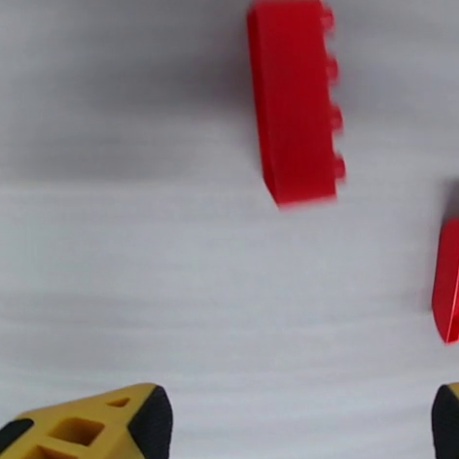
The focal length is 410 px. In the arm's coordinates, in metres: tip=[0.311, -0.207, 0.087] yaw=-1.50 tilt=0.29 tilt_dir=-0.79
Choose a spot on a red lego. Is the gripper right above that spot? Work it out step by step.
Red lego: at (295, 99)
Where the gripper would land: (249, 281)
Gap right in the image ≈ 0.009 m
Gap up in the image ≈ 0.072 m
Image right, in the arm's axes = (cos(yaw), sin(yaw)) = (cos(-1.50), sin(-1.50)) = (0.071, -0.997)
Image up, in the arm's axes = (-sin(yaw), cos(yaw)) = (0.997, 0.071)
Move = gap right × image right + gap up × image up = 0.009 × (0.071, -0.997) + 0.072 × (0.997, 0.071) = (0.072, -0.004) m
New position = tip + move = (0.311, -0.207) + (0.072, -0.004) = (0.383, -0.211) m
Distance to move = √(0.072² + (-0.004)²) = 0.072 m
Lined up (within 0.02 m)? 0.072 ≥ 0.02, so no
